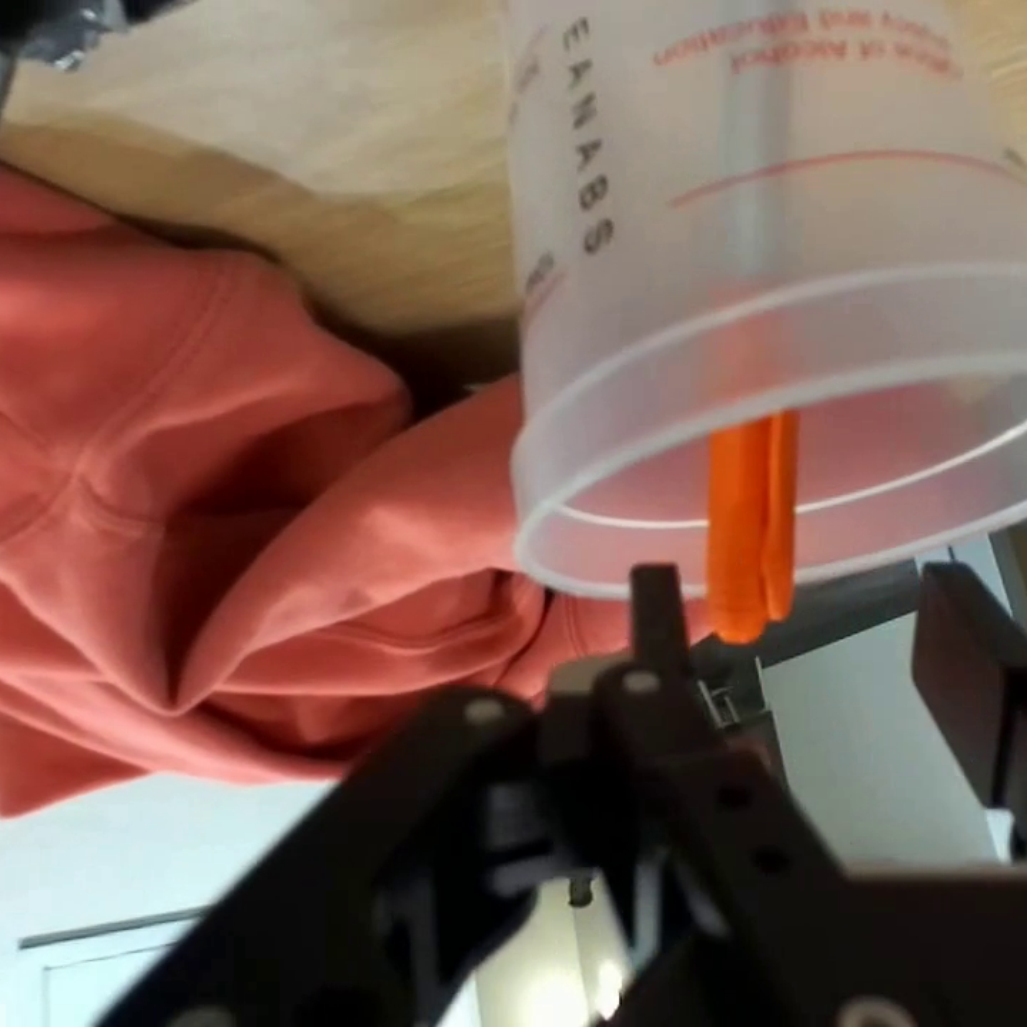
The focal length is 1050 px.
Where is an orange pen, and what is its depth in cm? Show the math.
Location: (746, 529)
Edge pixels: (708, 527), (793, 529)
Apparent span = √((793 - 708)² + (529 - 527)²) = 85 px
True span ≈ 1.3 cm
Distance = focal length × true span / apparent span = 1050 × 1.3 / 85 = 16.1 cm
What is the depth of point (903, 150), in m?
0.14
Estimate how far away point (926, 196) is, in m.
0.13
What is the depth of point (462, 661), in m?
0.40
